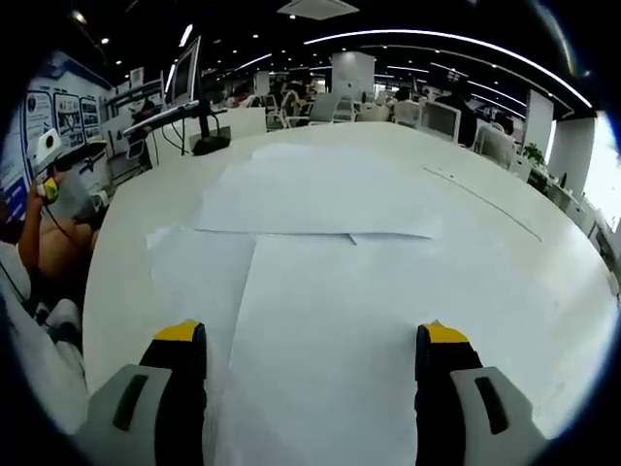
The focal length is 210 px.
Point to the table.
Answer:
(543, 291)

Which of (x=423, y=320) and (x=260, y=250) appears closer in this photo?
(x=423, y=320)

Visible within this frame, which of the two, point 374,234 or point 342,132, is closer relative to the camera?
point 374,234

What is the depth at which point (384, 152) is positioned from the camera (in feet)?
1.310

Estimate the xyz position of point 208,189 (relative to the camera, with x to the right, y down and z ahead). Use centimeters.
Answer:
(-14.9, -6.6, 26.5)

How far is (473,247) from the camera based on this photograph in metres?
0.170

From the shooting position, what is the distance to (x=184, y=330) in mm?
87

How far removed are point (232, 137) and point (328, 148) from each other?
1.719 meters

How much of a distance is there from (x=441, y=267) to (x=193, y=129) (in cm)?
189.0

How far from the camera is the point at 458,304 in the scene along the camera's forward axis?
4.77 inches

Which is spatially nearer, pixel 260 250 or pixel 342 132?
pixel 260 250

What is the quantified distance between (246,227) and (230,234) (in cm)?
1.8

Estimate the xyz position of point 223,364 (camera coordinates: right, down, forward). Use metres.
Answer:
(-0.052, 0.076, 0.095)

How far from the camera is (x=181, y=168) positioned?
0.360 metres

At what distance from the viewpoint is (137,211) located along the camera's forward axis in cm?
23.5

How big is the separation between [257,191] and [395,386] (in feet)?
0.814

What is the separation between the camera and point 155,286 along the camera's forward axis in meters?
0.134

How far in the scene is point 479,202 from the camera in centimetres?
25.2
